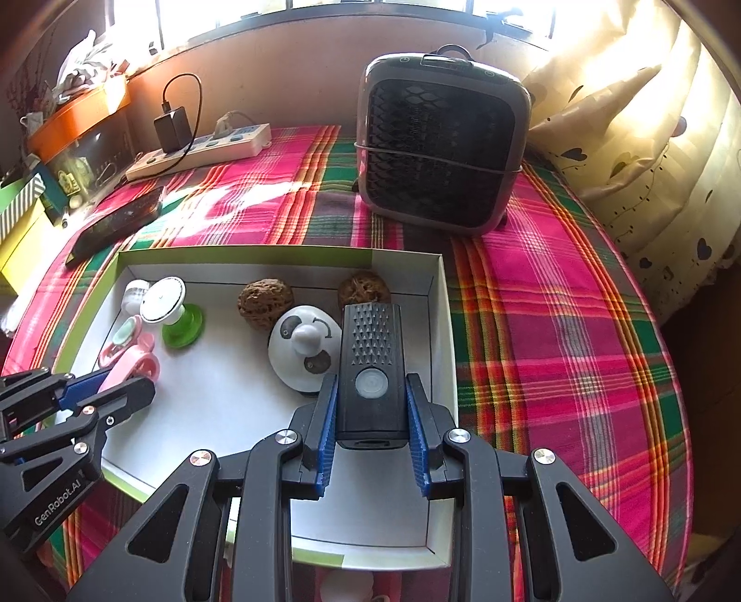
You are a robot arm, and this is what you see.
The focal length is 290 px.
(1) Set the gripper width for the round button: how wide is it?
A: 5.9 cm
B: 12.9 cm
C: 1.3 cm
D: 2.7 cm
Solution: C
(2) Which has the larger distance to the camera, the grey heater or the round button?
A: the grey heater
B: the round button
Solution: A
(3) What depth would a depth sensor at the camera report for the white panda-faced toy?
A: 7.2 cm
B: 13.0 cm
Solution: B
